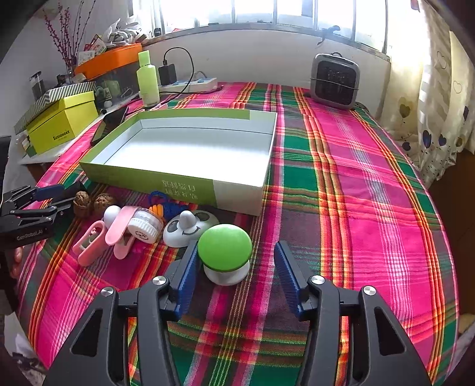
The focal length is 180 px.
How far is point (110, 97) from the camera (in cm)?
47.4
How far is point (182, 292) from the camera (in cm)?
7.2
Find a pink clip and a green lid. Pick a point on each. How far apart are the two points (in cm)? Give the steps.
Pink clip: at (91, 246), depth ≈ 12.1 cm
Green lid: at (225, 247), depth ≈ 10.8 cm
Gap in the image plane ≈ 12.2 cm
Depth gap = 12.1 − 10.8 = 1.3 cm
Total distance = √(gap in the image plane² + depth gap²) = √(12.2² + 1.3²) = 12.3 cm
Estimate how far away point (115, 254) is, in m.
0.128
